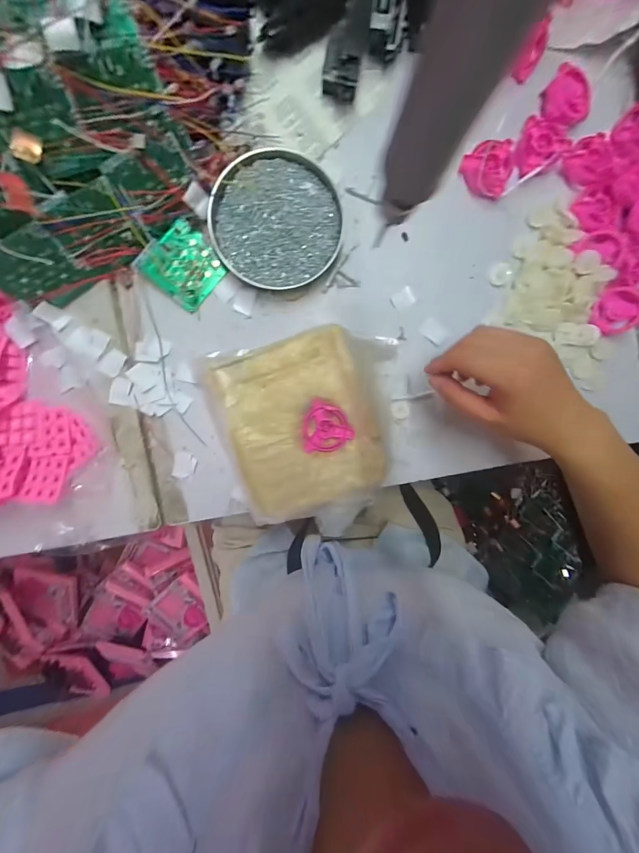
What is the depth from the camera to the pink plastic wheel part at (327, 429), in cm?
37.4
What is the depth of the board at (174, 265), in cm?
37.0
